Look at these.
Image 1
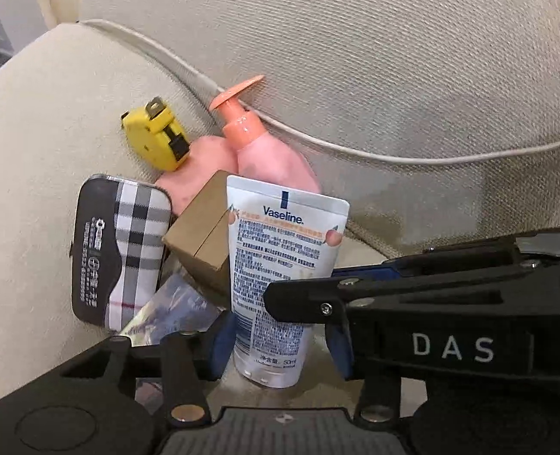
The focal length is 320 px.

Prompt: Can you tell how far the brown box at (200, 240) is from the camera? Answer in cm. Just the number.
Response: 17.3

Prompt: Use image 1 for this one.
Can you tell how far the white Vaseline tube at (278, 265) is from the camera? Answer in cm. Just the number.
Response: 12.6

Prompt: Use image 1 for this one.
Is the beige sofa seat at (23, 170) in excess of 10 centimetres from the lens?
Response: yes

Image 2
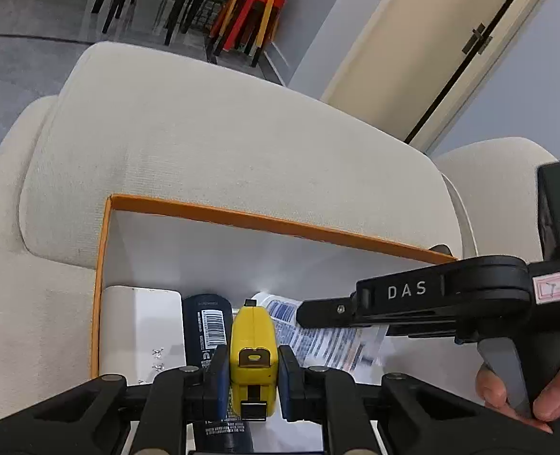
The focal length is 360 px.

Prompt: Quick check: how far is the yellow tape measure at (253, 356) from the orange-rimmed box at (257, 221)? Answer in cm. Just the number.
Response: 12.7

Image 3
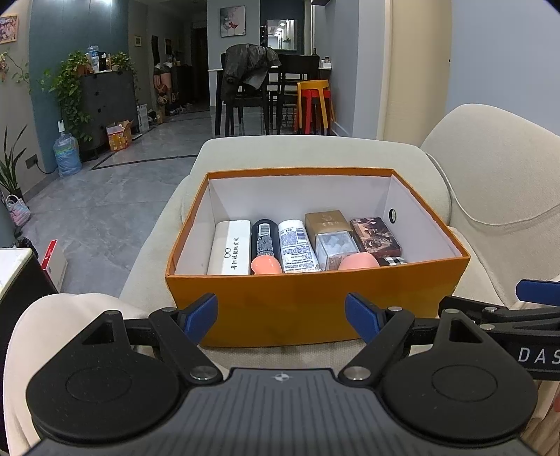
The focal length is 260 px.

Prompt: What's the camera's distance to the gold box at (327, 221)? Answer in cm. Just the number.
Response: 40.0

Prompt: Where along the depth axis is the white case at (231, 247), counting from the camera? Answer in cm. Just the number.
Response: 38.4

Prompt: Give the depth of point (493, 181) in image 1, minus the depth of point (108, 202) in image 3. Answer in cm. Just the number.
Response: -142.7

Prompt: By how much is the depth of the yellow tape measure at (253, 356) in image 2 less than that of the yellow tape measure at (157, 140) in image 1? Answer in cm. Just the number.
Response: 7.5

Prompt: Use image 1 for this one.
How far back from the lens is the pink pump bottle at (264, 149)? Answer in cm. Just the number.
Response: 21.8

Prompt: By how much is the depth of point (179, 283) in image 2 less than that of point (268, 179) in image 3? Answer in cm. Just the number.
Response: 12.3

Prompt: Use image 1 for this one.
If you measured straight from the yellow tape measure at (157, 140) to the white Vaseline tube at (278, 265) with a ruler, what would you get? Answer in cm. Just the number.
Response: 13.1

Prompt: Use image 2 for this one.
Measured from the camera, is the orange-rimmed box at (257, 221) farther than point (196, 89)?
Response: no

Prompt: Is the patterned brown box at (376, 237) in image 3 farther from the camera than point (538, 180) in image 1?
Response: yes

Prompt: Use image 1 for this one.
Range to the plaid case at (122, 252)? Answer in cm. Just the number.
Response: 19.3

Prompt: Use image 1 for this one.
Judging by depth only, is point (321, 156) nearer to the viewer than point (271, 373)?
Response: no

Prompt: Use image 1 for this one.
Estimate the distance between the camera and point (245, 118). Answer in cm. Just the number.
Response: 22.1

